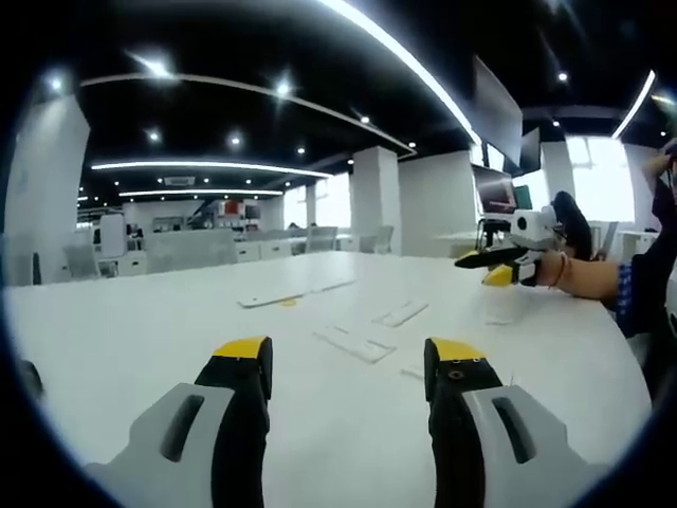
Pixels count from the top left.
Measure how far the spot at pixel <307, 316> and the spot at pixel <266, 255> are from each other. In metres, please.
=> 2.293 metres
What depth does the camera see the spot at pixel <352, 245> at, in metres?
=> 3.058 metres
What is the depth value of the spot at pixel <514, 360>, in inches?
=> 7.0 inches
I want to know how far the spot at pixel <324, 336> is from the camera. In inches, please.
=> 12.5 inches
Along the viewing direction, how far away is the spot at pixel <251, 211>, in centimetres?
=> 570.4 centimetres
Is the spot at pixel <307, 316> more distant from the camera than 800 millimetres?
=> Nope
